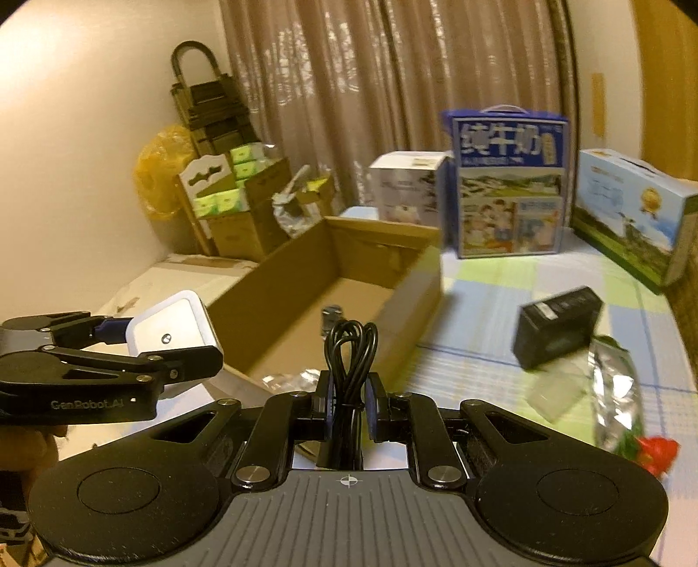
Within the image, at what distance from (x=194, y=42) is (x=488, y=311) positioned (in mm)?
2186

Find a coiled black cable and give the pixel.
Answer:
[351,349]

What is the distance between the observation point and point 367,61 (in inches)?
51.68

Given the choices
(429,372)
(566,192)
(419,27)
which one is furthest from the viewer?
(419,27)

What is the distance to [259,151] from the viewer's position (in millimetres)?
1456

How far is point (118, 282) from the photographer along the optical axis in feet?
4.62

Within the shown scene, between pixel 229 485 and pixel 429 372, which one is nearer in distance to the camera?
pixel 229 485

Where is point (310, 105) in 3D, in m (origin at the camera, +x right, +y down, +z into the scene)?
(-0.212, -1.091, 1.578)

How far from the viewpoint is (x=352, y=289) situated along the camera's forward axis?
1.942 ft

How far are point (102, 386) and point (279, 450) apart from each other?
0.09 metres

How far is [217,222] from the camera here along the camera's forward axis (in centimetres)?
130.6

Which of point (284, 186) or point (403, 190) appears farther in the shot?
point (284, 186)

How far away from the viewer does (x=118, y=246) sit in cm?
136.8

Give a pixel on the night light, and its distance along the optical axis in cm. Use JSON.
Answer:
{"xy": [168, 325], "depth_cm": 19.6}

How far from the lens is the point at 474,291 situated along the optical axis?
53.4 cm

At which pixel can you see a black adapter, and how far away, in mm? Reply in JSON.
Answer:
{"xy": [556, 331], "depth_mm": 345}

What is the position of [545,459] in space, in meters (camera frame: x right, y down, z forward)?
(0.042, 0.034, 0.055)

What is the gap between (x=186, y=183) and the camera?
1.34 metres

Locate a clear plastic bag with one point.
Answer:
(615, 387)

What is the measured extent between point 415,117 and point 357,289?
1213 mm

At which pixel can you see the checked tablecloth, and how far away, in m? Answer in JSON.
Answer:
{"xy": [501, 297], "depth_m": 0.507}

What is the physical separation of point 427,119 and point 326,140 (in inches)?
23.38
